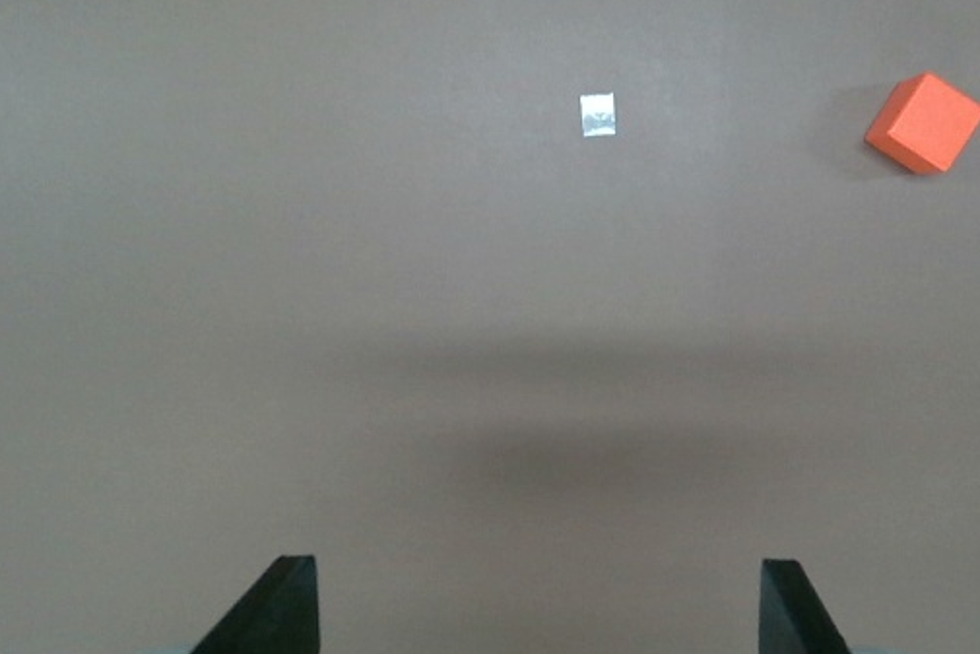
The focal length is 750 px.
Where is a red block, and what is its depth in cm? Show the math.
Location: (928, 119)
Endpoints: (889, 101), (961, 146)
Apparent span = √((961 - 889)² + (146 - 101)²) = 85 px
Physical span ≈ 5.7 cm
Depth = focal length × physical span / apparent span = 750 × 5.7 / 85 = 50.3 cm
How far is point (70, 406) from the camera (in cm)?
59.2
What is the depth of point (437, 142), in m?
0.559
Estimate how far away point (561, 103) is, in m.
0.553
